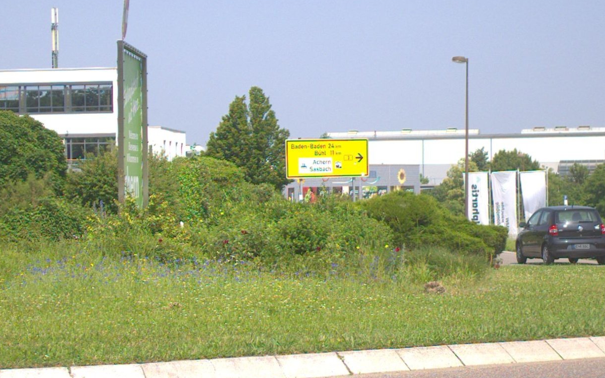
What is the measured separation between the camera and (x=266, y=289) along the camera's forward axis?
56.6 feet

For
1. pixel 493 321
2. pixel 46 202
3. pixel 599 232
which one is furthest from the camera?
pixel 46 202

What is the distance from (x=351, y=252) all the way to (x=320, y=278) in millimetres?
1226

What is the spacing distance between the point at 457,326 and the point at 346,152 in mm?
34402

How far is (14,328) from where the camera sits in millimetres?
13667

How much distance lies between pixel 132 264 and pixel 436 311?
3.30 m

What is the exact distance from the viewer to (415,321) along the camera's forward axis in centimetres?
1496

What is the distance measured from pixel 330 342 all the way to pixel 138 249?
646 centimetres

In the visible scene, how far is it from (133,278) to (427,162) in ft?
107

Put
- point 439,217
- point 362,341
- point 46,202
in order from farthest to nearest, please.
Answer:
point 46,202
point 439,217
point 362,341

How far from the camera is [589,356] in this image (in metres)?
13.5

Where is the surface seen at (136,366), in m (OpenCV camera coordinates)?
(-1.14, 1.21, 11.70)

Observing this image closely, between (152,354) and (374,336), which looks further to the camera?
(374,336)

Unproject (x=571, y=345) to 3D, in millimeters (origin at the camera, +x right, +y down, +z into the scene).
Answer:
(2139, 1237, 13537)

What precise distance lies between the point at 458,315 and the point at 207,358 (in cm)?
389

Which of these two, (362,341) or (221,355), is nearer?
(221,355)

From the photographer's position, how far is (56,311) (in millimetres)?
14927

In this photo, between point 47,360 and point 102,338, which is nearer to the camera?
point 47,360

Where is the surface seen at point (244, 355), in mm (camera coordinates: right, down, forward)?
(-418, 1186, 12144)

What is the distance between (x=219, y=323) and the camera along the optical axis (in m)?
14.2

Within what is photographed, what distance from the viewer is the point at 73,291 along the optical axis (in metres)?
16.3

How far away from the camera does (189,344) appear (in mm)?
12755

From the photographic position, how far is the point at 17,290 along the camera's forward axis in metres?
16.2
